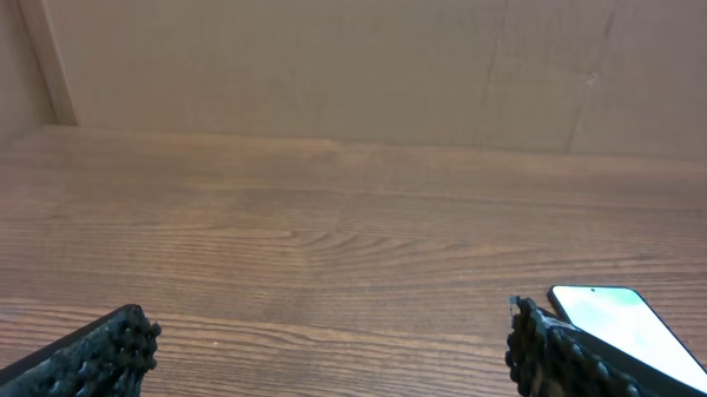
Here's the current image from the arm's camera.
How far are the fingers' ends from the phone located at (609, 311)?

32.3cm

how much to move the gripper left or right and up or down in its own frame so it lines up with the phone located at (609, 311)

22.8cm to the right and 15.8cm down

